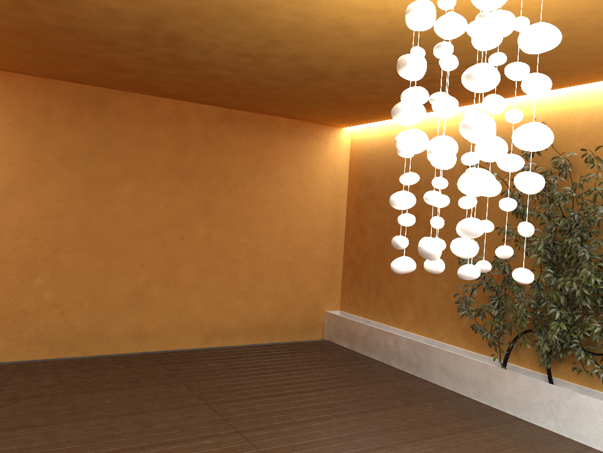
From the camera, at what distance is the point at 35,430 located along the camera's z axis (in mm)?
4090

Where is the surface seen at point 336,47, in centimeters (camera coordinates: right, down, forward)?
(27, -135, 417)

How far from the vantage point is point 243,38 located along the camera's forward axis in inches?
161

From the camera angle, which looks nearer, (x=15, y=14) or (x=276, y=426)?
(x=15, y=14)

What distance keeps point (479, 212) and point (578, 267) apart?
1470 mm

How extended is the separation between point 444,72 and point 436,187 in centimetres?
231

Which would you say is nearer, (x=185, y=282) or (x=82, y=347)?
(x=82, y=347)

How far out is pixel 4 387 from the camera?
496 cm

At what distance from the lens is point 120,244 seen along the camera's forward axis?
20.8 ft

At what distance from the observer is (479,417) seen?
16.3 ft

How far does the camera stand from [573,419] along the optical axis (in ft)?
15.0

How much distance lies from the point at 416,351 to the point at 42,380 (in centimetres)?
386

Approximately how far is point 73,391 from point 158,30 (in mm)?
3222

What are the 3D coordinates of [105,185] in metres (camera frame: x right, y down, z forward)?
(-2.20, -0.46, 6.22)

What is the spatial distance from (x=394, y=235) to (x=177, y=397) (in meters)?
3.37

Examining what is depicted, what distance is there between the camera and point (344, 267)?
25.9ft

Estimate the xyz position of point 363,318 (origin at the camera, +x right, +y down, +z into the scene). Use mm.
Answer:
(834, 1241, 7437)

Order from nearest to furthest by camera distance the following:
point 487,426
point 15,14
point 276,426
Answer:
point 15,14 < point 276,426 < point 487,426

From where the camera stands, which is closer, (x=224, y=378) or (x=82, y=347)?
(x=224, y=378)

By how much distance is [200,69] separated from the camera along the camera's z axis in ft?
16.7

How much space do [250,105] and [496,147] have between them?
14.7 ft

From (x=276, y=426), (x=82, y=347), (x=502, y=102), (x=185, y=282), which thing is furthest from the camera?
(x=185, y=282)

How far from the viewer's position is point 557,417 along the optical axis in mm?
4714
